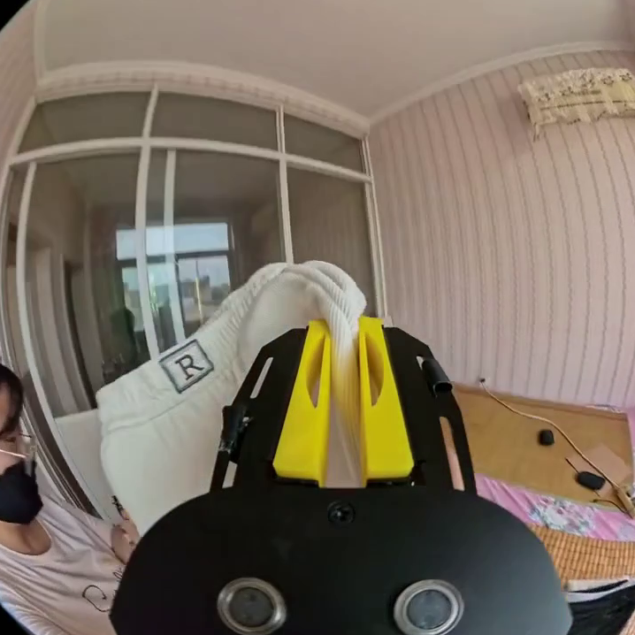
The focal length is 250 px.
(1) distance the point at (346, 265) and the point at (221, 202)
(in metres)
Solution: Approximately 1.224 metres.
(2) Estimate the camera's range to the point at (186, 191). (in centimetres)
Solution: Approximately 137.2 centimetres.
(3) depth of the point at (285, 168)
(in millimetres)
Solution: Approximately 1735 millimetres.
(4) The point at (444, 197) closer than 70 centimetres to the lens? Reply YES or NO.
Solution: NO.
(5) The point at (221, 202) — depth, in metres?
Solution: Approximately 1.534 metres.
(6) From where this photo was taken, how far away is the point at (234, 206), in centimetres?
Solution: Approximately 159.7 centimetres.
